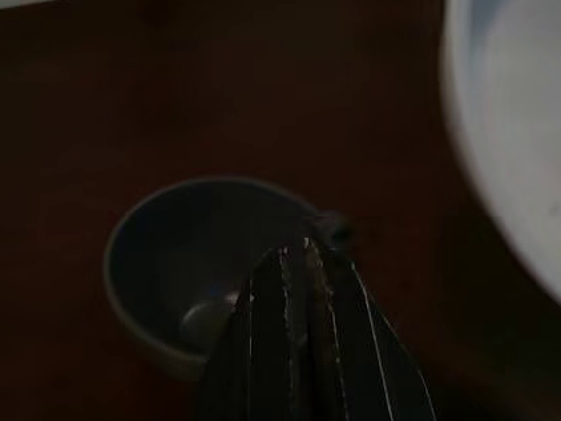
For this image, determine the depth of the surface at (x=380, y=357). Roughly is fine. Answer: About 8 centimetres.
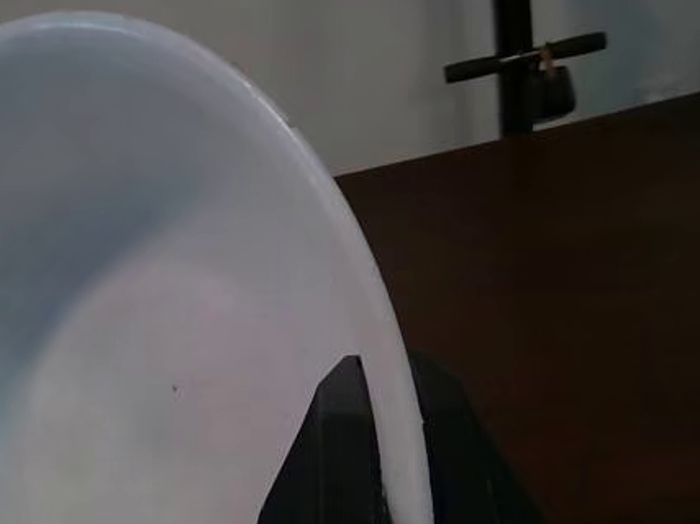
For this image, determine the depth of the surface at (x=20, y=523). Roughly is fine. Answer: About 14 centimetres.
